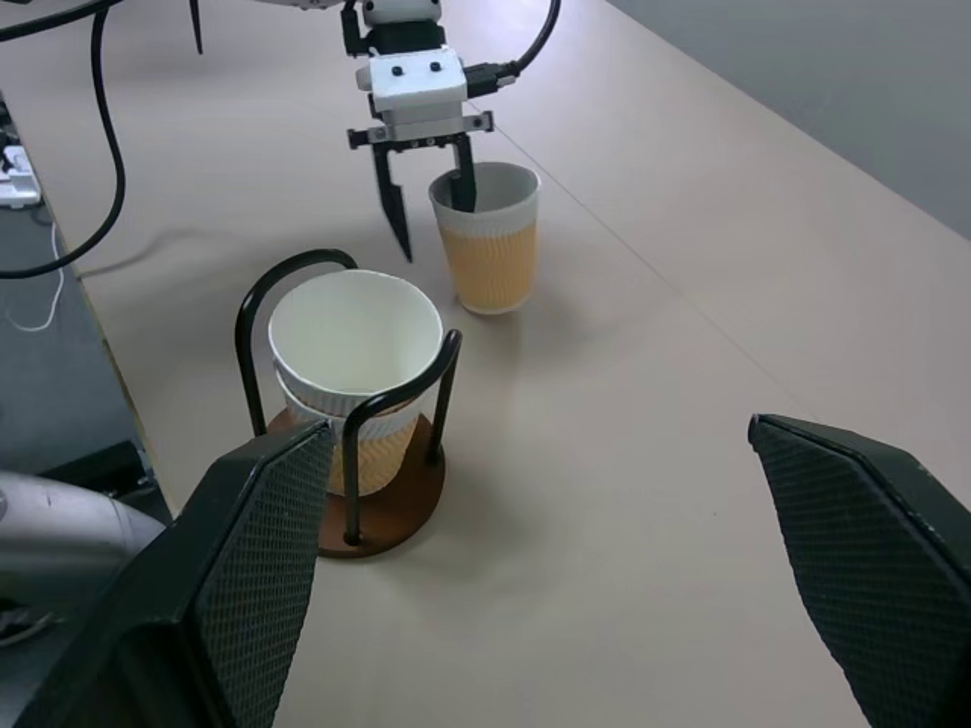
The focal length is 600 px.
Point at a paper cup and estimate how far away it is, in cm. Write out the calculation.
Position in the image: (490, 241)
Edges: (478, 165), (517, 306)
Size in the image = √((517 − 478)² + (306 − 165)²) = 146 px
Physical size ≈ 10.1 cm
Depth = focal length × physical size / size in the image = 600 × 10.1 / 146 = 41.5 cm
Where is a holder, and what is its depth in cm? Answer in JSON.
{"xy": [402, 508], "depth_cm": 32.2}
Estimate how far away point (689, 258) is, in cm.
51.5
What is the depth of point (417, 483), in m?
0.33
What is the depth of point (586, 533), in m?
0.34
